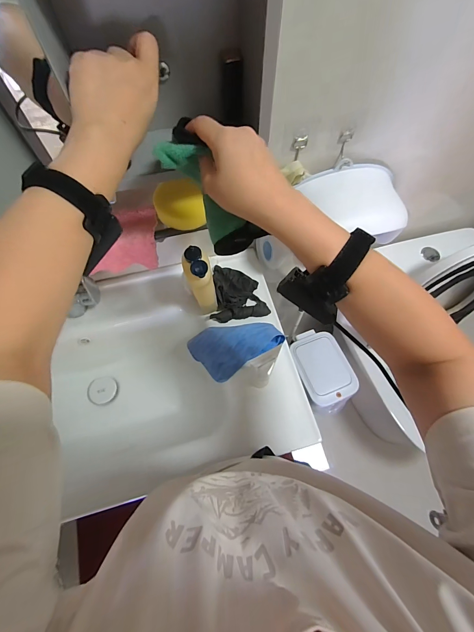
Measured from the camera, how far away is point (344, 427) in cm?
152.2

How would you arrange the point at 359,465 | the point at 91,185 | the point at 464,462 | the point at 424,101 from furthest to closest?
the point at 359,465, the point at 424,101, the point at 91,185, the point at 464,462

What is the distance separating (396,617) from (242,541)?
0.383 feet

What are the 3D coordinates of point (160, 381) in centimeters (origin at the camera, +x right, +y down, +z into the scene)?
(-20.3, 16.7, 78.8)

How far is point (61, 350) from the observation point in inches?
27.90

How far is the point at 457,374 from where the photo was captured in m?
0.25

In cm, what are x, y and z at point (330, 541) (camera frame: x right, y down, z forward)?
(7.2, 17.4, 24.1)

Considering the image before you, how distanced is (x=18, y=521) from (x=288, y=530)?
7.21 inches

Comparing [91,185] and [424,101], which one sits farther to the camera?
[424,101]

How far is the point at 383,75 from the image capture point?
1.525 ft

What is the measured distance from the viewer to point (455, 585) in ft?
0.59

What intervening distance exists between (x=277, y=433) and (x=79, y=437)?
0.50 metres

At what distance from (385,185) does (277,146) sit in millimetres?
240

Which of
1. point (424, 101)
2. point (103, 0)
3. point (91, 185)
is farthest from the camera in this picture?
point (424, 101)

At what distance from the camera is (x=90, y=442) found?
757mm

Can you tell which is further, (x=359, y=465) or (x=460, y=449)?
(x=359, y=465)

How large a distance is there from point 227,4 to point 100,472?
36.00 inches

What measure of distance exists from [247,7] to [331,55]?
176 mm

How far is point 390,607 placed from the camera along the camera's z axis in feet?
0.61

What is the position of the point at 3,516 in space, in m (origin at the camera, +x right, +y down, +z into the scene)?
(-0.111, 0.094, 0.146)

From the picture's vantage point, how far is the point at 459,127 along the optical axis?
644mm

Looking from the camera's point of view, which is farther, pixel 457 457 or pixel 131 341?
pixel 131 341

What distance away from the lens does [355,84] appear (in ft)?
1.53
